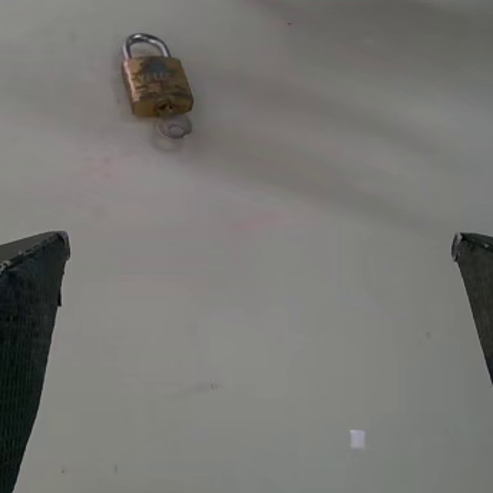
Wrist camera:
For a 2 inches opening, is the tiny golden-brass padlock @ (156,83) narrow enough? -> Yes
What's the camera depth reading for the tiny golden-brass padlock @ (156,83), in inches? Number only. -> 8.0
